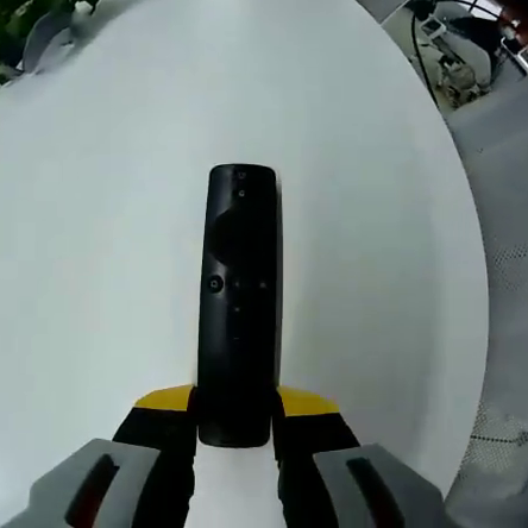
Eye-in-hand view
Query: How far should the jaws open to grab the long black remote control at 237,384?
A: 0.05 m B: 0.03 m
Result: B
Query: What depth would a depth sensor at the camera report for the long black remote control at 237,384?
A: 0.10 m B: 0.91 m C: 0.44 m D: 0.21 m
Result: A
